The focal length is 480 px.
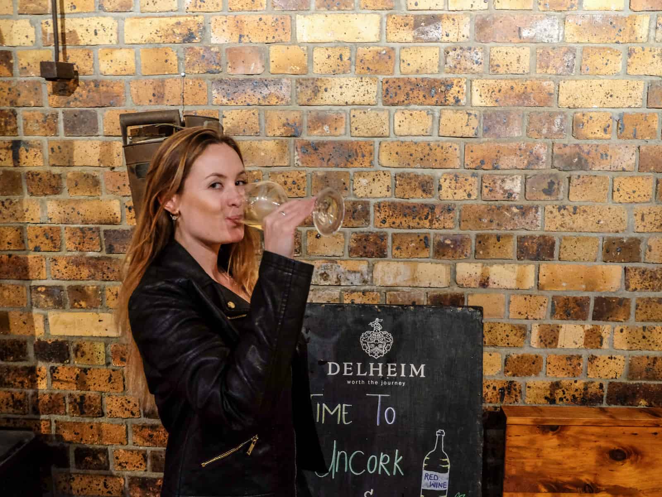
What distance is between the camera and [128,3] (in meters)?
1.57

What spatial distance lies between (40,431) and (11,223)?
0.76 metres

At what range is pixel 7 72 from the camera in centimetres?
163

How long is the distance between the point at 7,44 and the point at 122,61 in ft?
1.30

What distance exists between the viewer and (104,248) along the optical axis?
5.49ft

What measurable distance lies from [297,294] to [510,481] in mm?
1139

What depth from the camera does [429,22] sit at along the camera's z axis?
4.93 feet

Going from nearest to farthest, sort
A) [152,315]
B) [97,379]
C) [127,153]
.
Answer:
[152,315], [127,153], [97,379]

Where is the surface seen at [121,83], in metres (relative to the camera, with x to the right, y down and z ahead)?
(-0.69, -0.54, 1.60)

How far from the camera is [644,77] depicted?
4.89 ft

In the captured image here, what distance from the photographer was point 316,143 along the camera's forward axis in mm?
1578

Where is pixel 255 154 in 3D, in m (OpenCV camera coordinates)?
(-0.25, -0.31, 1.60)

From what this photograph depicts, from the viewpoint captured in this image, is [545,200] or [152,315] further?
[545,200]

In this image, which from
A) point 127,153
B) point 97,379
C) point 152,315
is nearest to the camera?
point 152,315

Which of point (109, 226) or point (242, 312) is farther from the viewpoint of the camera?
point (109, 226)

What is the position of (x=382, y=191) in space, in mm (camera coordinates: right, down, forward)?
(169, -185, 1581)

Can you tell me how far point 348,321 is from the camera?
5.02 ft

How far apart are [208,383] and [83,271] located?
3.52ft

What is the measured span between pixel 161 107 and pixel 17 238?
0.69 m

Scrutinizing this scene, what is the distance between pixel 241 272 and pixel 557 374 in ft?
3.66

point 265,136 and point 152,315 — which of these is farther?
point 265,136

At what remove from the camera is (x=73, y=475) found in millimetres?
1780

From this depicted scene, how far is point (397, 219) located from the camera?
1.59m
